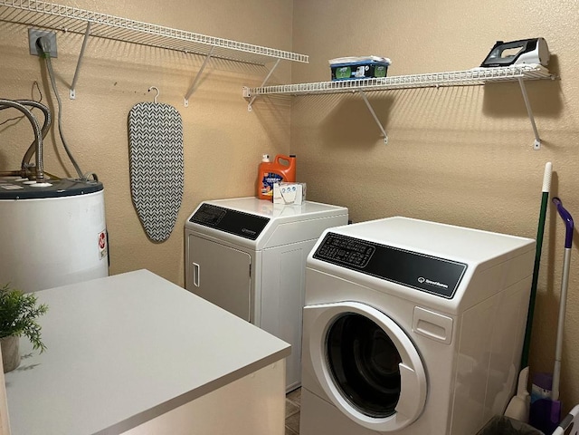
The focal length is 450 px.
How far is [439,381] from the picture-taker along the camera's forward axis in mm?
1505

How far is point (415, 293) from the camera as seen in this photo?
1.54 meters

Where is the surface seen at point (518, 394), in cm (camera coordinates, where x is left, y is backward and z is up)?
(-98, -190, -75)

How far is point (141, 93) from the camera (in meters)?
2.36

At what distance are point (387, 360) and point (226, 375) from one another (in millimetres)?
1053

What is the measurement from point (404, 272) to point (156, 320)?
88 centimetres

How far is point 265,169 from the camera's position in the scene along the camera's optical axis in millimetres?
2814

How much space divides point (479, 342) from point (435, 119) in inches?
46.9

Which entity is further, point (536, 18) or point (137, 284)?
point (536, 18)

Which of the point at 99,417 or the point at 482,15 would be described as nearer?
the point at 99,417

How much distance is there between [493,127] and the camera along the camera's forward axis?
211 centimetres

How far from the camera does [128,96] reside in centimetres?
231

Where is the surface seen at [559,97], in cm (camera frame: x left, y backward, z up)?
(-115, -190, 51)

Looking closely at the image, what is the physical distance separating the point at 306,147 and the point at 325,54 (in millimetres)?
599

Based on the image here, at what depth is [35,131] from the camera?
5.38ft

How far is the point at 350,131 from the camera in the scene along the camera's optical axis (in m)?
2.73

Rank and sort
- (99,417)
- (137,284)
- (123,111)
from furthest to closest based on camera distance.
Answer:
(123,111)
(137,284)
(99,417)

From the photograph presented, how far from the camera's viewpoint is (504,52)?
6.38 ft

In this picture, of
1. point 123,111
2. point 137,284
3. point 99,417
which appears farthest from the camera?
point 123,111

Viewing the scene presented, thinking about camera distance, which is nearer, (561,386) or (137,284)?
(137,284)

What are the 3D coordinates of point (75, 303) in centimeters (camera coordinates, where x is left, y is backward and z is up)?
(61, -126, -24)

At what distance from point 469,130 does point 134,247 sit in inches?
72.4

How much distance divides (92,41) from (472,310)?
206 centimetres
